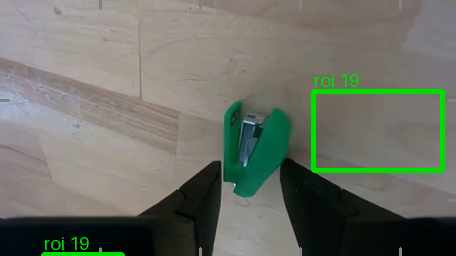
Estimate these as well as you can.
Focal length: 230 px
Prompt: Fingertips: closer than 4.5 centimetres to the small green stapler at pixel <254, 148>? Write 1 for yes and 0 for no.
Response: 1

